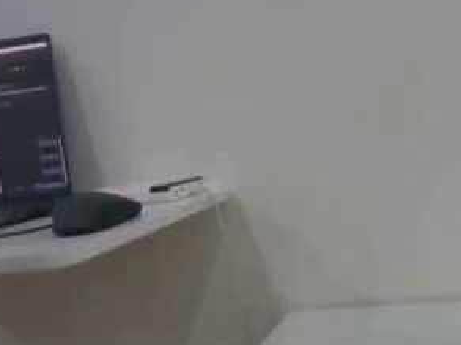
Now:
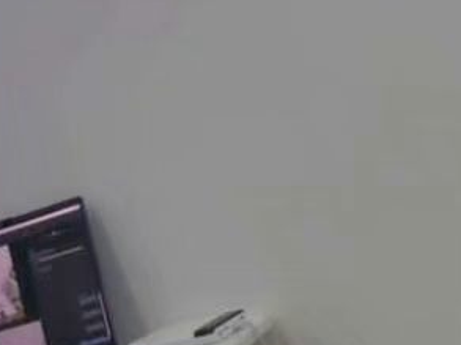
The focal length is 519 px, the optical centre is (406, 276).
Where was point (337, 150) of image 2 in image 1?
[316, 30]
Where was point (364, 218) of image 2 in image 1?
[333, 104]
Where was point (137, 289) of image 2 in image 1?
[99, 141]
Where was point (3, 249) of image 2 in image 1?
out of view
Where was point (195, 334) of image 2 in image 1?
[151, 190]
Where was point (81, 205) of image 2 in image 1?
[47, 43]
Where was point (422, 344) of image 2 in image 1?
[371, 238]
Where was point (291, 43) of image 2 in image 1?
out of view
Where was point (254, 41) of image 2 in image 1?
out of view
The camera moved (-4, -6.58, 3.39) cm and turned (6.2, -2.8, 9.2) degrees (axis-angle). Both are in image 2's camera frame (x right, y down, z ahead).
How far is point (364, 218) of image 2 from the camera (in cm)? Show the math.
Match in image 1: (333, 104)
Lens distortion: small
Without the rotation = (333, 104) rotated by (-6.2, 2.8, -9.2) degrees = (339, 176)
Disparity in y = 176 - 218 = -42 px
Pixels from centre = 176 - 276 = -100 px
Depth = (focal length * move down - pixels from centre * move ahead) / disparity = (519 * (-6.58) - (-100) * 3.39) / (-42) = (-3415.02 - (-339)) / (-42) = -3076.02 / (-42) = 73.2 cm
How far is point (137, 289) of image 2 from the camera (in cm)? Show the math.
Match in image 1: (99, 141)
Lens distortion: small
Without the rotation = (99, 141) rotated by (-6.2, 2.8, -9.2) degrees = (125, 248)
Disparity in y = 248 - 289 = -41 px
Pixels from centre = 248 - 276 = -28 px
Depth = (focal length * move down - pixels from centre * move ahead) / disparity = (519 * (-6.58) - (-28) * 3.39) / (-41) = (-3415.02 - (-94.92)) / (-41) = -3320.1 / (-41) = 81.0 cm
